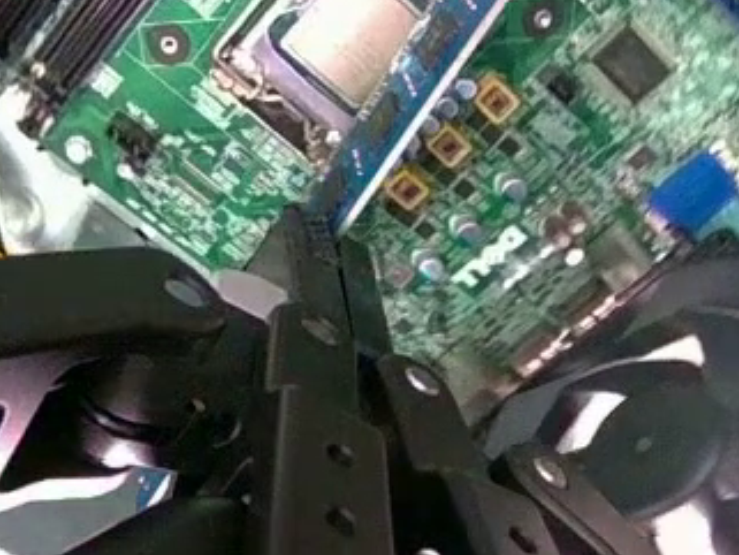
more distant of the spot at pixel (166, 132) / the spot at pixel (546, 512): The spot at pixel (166, 132)
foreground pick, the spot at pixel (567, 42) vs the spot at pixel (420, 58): The spot at pixel (420, 58)
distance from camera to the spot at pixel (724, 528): 19.8 cm
